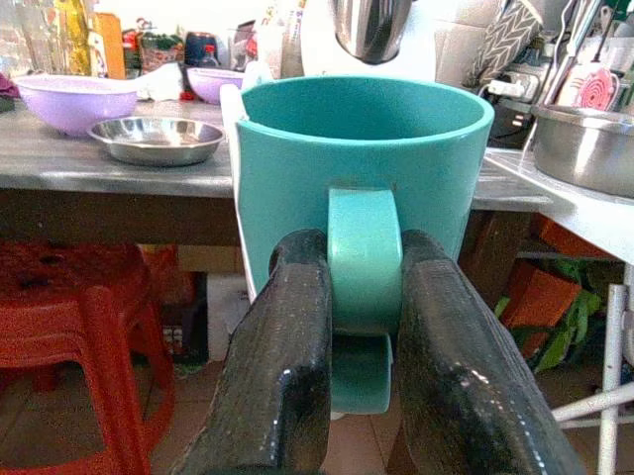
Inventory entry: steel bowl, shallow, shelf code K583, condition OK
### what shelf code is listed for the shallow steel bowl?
The listed shelf code is K583.

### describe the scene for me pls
A black gripper is holding a teal cup by its handle in a cluttered kitchen-like space. Behind it is a counter with bowls and assorted containers, with more metalware off to the right. A red plastic stool stands on the tiled floor at the left.

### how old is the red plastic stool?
can't tell from a photo

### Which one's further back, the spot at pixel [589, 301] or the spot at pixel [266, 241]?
the spot at pixel [589, 301]

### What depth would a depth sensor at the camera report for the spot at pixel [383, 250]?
78 mm

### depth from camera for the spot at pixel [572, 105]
802 mm

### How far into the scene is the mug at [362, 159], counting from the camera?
87 mm

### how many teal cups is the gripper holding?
just one

